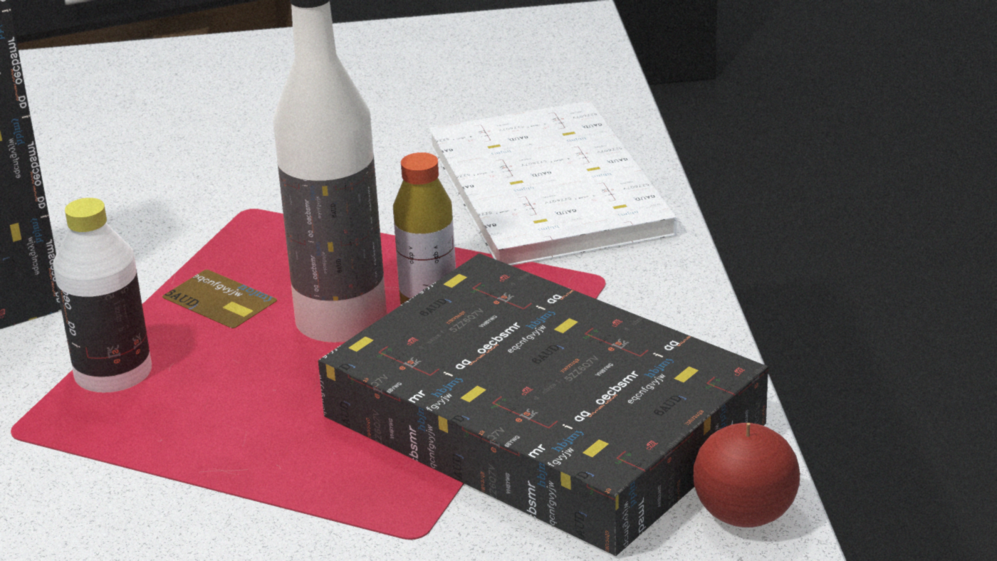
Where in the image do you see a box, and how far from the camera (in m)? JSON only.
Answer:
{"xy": [543, 398], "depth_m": 1.418}

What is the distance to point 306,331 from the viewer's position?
1.594m

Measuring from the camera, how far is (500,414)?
140.3cm

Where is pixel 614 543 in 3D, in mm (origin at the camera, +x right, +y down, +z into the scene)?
(79, 180, 1342)

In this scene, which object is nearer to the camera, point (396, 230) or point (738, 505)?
point (738, 505)

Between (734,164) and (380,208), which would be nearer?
(380,208)

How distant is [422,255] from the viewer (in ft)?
5.198

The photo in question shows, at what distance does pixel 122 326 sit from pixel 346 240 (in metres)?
0.186

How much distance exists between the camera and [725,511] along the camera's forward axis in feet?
4.409

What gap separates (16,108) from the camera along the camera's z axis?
5.059ft

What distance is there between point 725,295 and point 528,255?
17.4cm

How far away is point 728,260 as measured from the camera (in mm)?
2927

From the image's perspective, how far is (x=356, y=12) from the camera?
3.743m

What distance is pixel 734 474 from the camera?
1333mm

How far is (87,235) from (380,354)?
24.0 cm

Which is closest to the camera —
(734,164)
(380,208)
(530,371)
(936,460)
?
(530,371)

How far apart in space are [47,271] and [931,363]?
1438 millimetres

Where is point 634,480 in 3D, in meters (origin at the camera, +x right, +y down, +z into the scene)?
(0.093, 0.137, 1.334)
